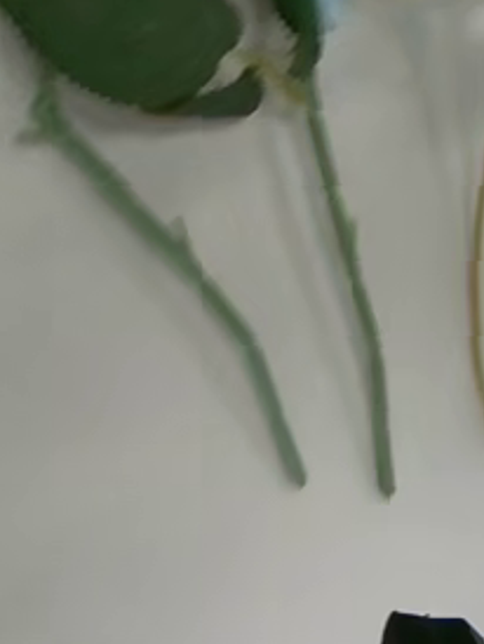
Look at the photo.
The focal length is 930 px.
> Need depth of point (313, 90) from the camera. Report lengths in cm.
about 30.0cm
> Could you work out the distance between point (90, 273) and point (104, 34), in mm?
about 74mm
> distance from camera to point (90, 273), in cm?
about 26.6cm
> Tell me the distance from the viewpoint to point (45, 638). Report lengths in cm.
about 28.4cm
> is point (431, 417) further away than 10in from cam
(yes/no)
yes
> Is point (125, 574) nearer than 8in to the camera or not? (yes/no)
no
